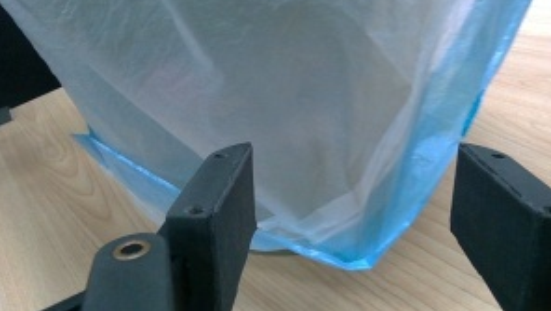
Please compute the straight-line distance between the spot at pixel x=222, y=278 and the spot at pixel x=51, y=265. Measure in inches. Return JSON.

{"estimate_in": 9.1}

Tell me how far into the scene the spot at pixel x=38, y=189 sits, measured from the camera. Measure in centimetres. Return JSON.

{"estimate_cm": 34.1}

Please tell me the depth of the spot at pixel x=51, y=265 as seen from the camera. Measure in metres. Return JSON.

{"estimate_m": 0.263}

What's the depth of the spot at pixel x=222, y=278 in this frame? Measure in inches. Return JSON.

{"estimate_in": 3.0}

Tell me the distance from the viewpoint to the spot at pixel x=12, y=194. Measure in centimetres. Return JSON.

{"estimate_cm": 34.3}

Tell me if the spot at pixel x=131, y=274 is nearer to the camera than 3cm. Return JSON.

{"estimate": false}

